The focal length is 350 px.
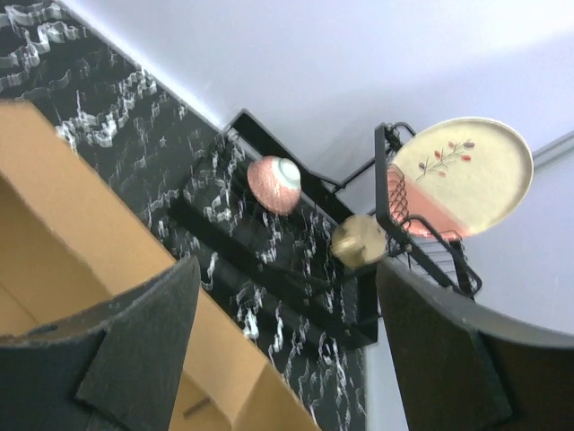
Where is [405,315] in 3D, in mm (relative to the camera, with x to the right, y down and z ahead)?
(36, 30, 109)

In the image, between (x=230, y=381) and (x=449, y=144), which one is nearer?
(x=230, y=381)

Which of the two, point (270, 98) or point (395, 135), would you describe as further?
point (270, 98)

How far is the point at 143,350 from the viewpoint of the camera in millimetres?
92

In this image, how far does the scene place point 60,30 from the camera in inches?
21.41

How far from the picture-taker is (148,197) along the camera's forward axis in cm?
50.3

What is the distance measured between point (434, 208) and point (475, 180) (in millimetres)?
73

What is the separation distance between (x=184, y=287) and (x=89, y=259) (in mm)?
121

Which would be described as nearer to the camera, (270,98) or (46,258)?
(46,258)

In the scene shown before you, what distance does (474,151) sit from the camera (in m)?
0.493

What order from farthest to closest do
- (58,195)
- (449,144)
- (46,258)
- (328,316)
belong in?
(328,316)
(449,144)
(46,258)
(58,195)

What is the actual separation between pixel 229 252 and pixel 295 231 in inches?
9.05

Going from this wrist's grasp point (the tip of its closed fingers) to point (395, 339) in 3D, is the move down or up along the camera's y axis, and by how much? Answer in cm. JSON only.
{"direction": "down", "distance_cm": 2.2}

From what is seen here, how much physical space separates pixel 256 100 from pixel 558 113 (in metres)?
0.537

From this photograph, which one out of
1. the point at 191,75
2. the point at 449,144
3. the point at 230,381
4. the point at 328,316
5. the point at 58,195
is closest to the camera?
the point at 58,195

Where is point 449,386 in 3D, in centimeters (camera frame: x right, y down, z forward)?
(3.6, 3.8, 8.0)

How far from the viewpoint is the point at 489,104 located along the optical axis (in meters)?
0.609

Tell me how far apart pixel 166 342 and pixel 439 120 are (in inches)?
25.95

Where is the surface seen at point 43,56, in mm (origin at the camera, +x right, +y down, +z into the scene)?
(-354, -234, 498)

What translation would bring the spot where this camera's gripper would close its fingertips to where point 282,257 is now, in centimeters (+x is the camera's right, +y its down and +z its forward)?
(-1.4, 5.0, 49.3)

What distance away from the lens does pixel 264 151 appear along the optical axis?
0.708 meters

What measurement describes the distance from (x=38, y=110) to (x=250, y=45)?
0.342m

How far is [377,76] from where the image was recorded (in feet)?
1.997

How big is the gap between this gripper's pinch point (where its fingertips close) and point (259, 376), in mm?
163

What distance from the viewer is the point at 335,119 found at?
26.75 inches

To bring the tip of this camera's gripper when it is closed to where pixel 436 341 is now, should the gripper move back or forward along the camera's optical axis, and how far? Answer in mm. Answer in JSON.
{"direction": "back", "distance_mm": 62}

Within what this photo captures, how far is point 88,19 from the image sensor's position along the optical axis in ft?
1.960
